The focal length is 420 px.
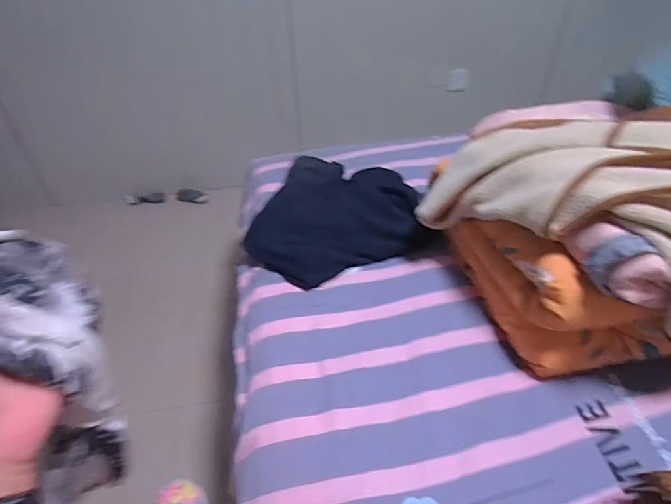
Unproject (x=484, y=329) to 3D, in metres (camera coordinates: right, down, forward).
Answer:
(0.257, 0.133, 0.721)

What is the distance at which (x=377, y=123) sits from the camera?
204.6cm

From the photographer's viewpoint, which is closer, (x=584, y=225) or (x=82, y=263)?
(x=584, y=225)

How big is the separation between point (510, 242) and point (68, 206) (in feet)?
5.72

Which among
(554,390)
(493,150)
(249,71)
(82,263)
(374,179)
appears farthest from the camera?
(82,263)

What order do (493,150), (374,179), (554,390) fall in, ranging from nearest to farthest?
(554,390) → (493,150) → (374,179)

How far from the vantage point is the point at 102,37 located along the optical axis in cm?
154.3

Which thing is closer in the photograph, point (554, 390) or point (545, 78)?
point (554, 390)

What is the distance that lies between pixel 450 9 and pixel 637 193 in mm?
1443

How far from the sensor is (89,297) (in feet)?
1.02

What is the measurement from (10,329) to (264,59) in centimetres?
153.6

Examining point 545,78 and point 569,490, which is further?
point 545,78

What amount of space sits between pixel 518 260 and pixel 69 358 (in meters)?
0.62

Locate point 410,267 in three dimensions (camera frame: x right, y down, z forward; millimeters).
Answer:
(150, 30, 840)

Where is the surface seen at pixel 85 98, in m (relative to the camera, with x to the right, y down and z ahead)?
(-0.966, -0.592, 1.612)

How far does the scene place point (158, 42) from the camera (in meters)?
1.59

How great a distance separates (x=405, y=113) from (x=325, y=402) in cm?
163.2

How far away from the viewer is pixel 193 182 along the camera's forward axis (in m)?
1.81

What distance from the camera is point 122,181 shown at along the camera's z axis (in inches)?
69.99

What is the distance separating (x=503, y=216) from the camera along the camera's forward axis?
68.0cm

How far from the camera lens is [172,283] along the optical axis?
181.9cm

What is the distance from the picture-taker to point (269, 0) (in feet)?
4.83

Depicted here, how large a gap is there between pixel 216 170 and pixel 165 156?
0.731 feet
